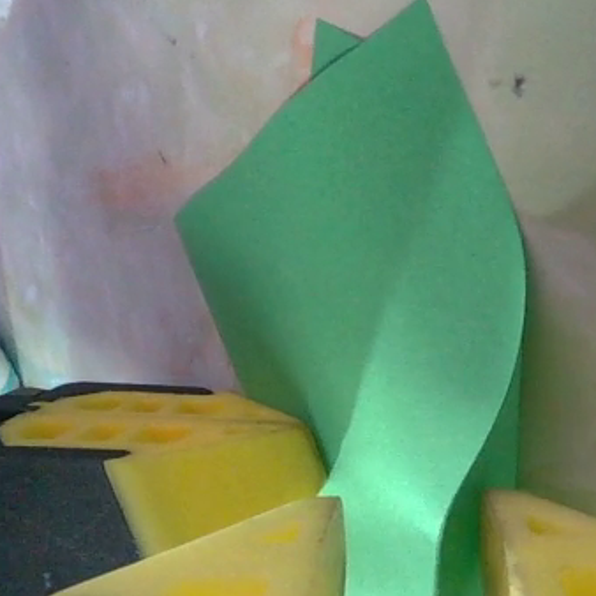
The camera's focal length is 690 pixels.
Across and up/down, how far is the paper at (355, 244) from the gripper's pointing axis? 9mm to the left and 25mm up
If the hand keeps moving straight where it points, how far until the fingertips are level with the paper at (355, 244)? 37mm
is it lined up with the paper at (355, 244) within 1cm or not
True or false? false
